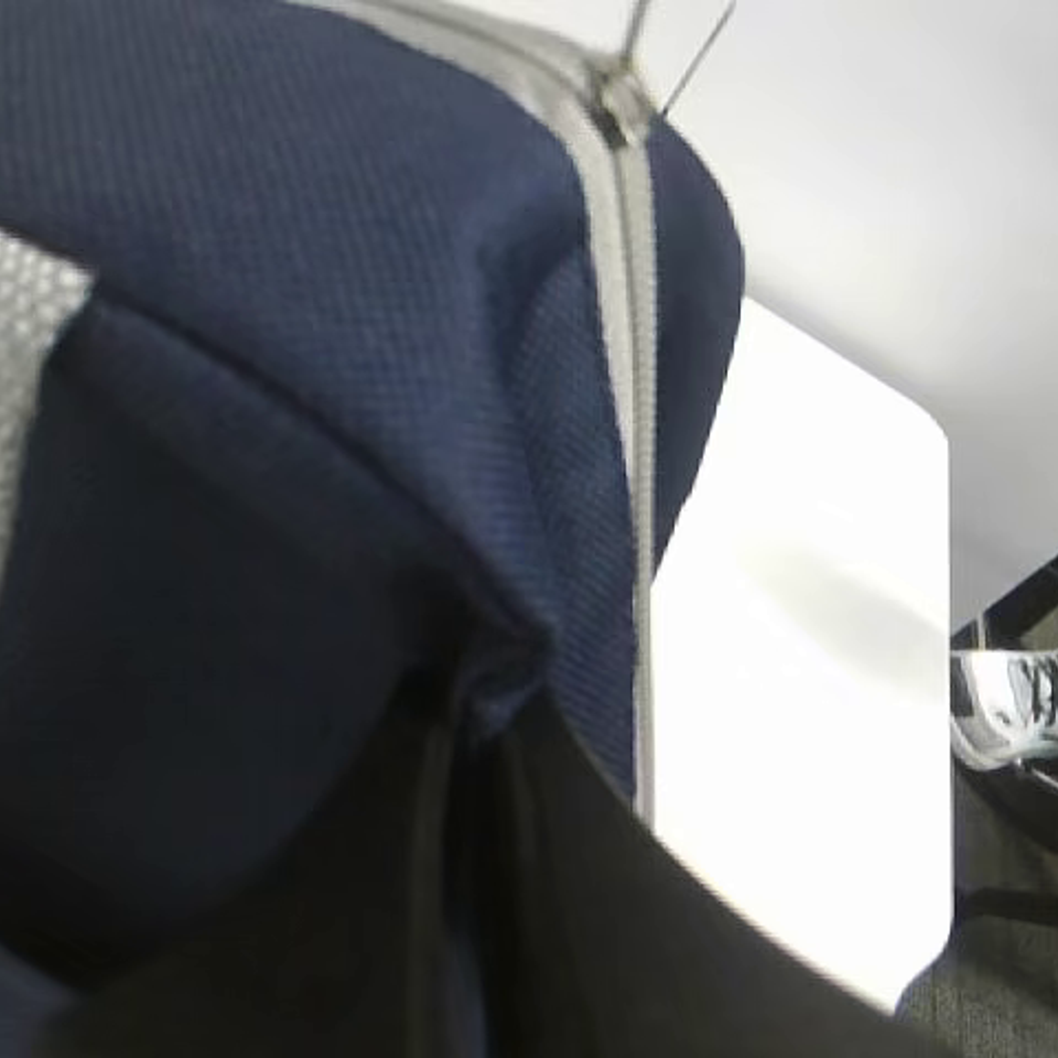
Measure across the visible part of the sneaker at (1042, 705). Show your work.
True size ≈ 9.8 cm
Endpoints: (1042, 651), (1042, 757)
Size in the image = 757 - 651 = 106 px
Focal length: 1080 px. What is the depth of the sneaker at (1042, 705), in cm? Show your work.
Distance = focal length * true size / size in the image = 1080 * 9.8 / 106 = 99.8 cm
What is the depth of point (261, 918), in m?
0.070
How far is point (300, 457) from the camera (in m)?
0.098
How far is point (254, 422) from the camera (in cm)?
9.7
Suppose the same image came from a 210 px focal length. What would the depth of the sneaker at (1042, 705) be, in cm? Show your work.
Distance = focal length * true size / size in the image = 210 * 9.8 / 106 = 19.4 cm
